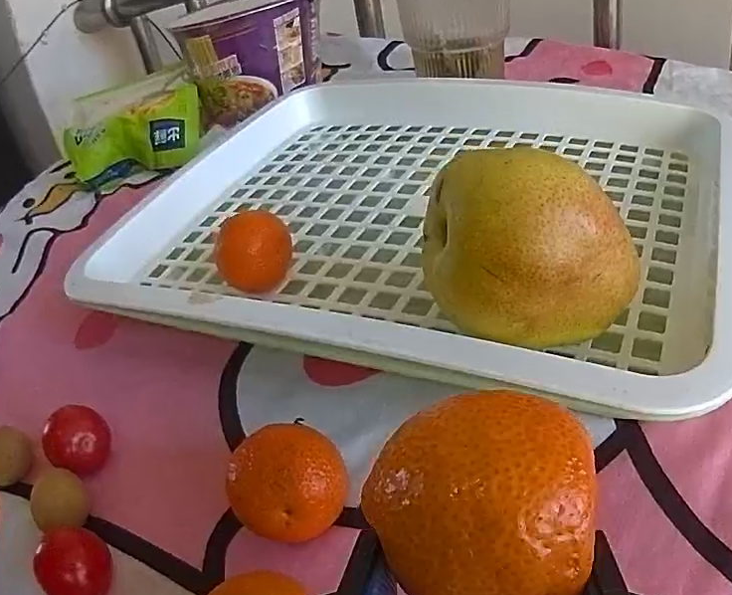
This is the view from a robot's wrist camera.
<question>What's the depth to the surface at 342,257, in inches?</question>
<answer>11.7 in</answer>
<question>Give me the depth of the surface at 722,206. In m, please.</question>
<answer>0.233 m</answer>
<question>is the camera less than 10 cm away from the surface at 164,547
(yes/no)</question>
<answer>no</answer>
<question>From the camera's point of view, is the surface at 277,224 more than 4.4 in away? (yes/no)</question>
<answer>yes</answer>
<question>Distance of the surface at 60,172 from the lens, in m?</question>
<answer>0.525 m</answer>
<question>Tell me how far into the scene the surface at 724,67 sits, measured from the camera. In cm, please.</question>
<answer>131.0 cm</answer>
